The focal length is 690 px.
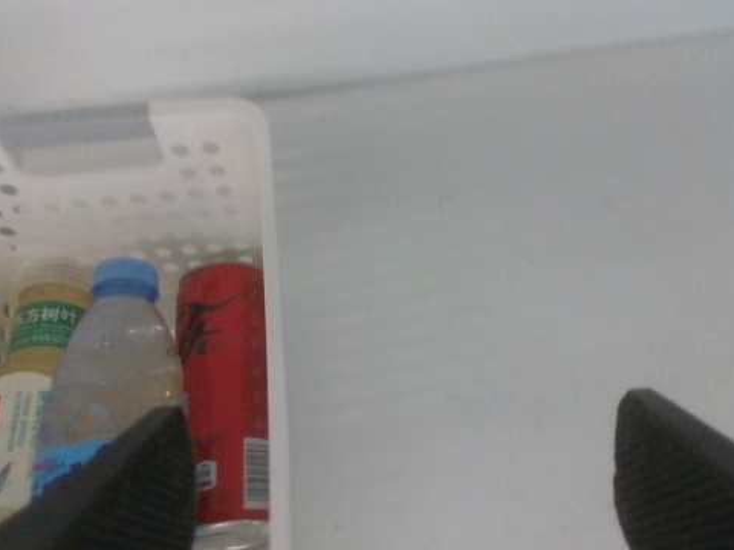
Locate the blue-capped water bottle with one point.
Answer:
[113, 375]

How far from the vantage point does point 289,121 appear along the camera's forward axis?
0.559 meters

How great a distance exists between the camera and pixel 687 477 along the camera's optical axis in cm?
9.4

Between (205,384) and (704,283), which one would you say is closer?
(205,384)

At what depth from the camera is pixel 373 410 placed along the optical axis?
422 millimetres

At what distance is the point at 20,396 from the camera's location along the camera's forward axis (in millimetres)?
352

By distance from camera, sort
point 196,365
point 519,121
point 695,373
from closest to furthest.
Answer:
point 196,365 → point 695,373 → point 519,121

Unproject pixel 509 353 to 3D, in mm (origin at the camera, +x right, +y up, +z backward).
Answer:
(91, -50, -437)

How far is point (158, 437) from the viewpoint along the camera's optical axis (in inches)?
4.16

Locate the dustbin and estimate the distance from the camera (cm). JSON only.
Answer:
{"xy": [127, 138], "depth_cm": 34.3}

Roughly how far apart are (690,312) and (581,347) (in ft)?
0.251

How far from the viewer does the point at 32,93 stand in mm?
523

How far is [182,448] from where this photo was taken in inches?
4.64

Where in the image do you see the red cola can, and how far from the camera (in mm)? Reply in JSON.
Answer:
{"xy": [224, 388], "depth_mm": 338}

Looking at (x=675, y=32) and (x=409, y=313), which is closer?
(x=409, y=313)

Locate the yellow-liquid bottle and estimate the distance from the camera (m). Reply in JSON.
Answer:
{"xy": [26, 381], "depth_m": 0.356}

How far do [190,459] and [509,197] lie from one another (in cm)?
41.4

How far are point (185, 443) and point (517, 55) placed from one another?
510mm

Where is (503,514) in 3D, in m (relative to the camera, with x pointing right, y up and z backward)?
(0.076, -0.133, -0.385)

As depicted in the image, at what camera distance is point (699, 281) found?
456 mm

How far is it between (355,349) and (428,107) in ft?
0.728
